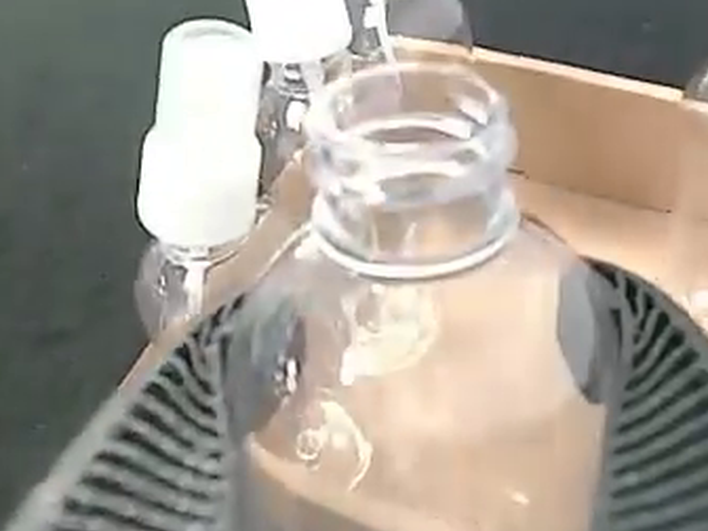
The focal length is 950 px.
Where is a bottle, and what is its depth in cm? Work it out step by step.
Location: (418, 365)
Endpoints: (225, 359), (602, 352)
Span in pixels = √((602 - 225)² + (359 - 352)²) = 377 px
True span ≈ 4.2 cm
Distance = focal length × true span / span in pixels = 950 × 4.2 / 377 = 10.6 cm
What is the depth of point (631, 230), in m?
0.34
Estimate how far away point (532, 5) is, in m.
0.42
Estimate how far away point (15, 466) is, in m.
0.29
